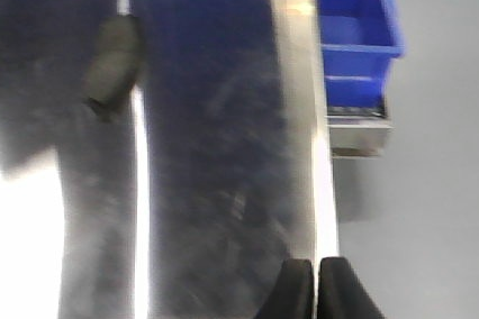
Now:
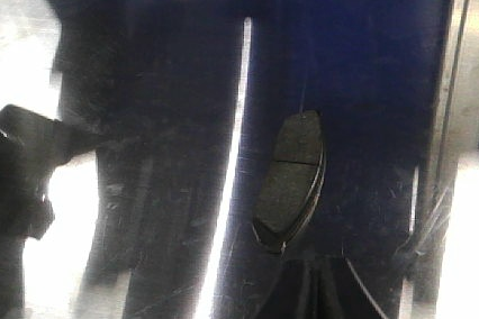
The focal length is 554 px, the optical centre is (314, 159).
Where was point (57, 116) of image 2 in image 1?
out of view
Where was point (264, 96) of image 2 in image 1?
[86, 14]
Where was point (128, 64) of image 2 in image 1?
out of view
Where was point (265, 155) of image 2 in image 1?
[91, 55]
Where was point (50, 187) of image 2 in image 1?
out of view
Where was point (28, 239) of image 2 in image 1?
out of view
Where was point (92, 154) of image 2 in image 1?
out of view
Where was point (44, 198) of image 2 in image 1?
out of view
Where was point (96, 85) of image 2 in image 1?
out of view
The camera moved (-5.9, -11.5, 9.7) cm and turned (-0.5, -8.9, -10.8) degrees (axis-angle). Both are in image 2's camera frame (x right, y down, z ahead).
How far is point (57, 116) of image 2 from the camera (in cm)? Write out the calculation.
In image 1: out of view, so can't triangulate
Depth by eye ≈ 41.9 cm
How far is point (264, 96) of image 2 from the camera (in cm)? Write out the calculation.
In image 1: (86, 14)
Lens distortion: small
With the camera's turn undone = (86, 14) rotated by (0.5, 8.9, 10.8) degrees = (210, -15)
Disparity in y = -15 − 96 = -111 px
Pixels from centre = -15 − 159 = -174 px
Depth = (focal length × move down − pixels from centre × move ahead) ÷ disparity = (554 × (-11.5) − (-174) × 9.7) ÷ (-111) = (-6371 − (-1687.8)) ÷ (-111) = -4683.2 ÷ (-111) = 42.2 cm
